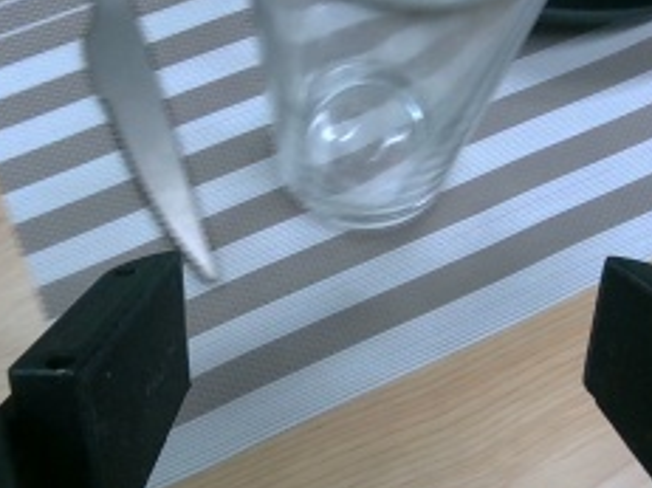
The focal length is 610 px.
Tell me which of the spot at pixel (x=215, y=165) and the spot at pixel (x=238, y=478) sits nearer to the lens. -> spot at pixel (x=238, y=478)
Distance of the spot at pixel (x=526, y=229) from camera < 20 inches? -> Yes
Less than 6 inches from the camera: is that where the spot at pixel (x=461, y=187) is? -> No
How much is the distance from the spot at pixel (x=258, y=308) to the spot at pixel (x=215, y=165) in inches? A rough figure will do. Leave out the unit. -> 2
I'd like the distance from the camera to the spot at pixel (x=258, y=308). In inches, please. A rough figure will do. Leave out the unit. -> 7
